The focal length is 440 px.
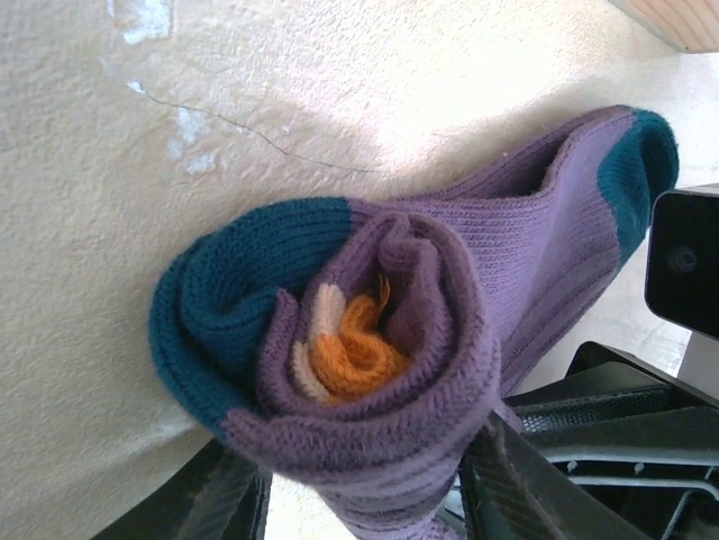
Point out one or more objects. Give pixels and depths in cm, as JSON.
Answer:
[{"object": "part-rolled purple sock", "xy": [449, 281], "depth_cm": 8.0}]

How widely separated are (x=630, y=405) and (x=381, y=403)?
93mm

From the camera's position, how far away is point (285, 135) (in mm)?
85

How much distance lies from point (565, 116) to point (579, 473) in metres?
0.108

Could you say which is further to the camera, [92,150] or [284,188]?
[284,188]

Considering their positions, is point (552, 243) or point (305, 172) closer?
point (305, 172)

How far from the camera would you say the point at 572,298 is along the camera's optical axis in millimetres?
145

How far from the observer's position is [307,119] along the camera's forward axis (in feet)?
0.284

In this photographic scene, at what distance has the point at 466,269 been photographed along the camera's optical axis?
0.262 ft

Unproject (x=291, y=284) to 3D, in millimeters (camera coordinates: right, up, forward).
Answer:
(-12, -3, 86)

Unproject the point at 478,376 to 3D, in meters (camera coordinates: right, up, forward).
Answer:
(0.020, -0.018, 0.071)

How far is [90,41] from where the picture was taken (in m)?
0.062

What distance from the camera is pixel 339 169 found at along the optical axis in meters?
0.094

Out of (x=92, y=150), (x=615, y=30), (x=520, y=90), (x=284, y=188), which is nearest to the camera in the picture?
(x=92, y=150)

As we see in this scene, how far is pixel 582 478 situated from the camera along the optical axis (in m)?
0.104

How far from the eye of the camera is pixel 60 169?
0.210ft
